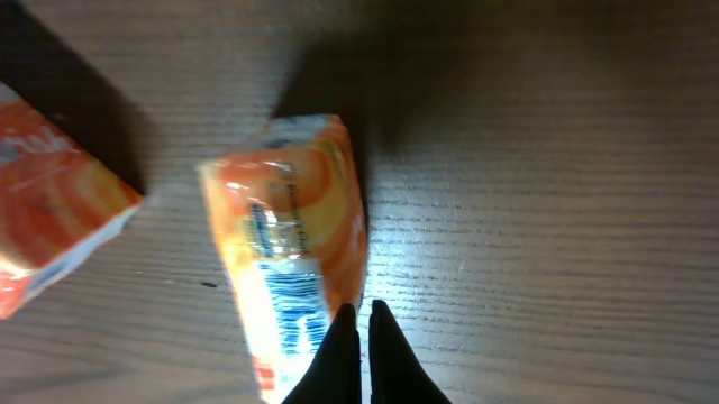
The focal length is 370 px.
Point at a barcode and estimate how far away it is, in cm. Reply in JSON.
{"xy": [296, 286], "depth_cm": 8.8}
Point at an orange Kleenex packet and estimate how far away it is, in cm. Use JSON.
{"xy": [69, 203], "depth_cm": 11.4}
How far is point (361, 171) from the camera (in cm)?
12.7
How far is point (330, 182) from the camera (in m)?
0.087
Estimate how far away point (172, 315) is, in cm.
16.5
